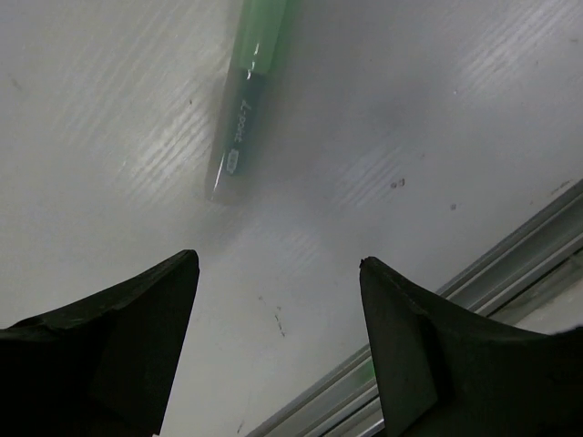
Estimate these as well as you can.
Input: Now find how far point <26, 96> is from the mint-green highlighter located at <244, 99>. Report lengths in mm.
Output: I get 112 mm.
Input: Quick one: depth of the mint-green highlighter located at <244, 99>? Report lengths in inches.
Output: Looks like 7.0 in.
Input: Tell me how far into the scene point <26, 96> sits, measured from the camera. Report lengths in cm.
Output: 18.1 cm.
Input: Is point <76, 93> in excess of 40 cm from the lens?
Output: nope
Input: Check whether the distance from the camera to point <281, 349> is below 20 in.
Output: yep
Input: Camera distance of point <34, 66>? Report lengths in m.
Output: Its depth is about 0.176 m.
